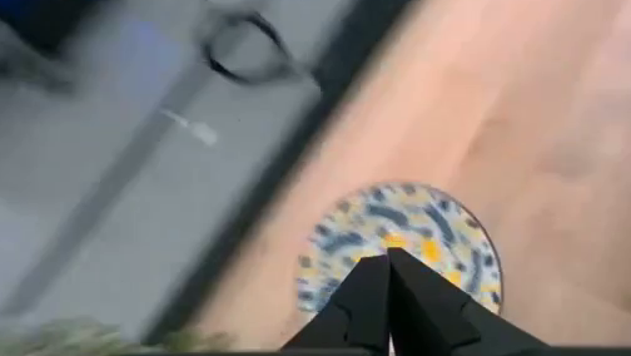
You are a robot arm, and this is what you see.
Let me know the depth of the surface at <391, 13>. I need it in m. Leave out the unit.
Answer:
0.394
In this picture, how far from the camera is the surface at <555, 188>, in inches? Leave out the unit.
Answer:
11.1
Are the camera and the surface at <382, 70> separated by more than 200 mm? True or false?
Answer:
True.
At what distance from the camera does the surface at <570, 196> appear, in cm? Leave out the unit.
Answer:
27.7
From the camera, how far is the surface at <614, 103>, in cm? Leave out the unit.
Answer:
29.3
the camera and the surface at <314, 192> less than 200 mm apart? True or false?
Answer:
False.
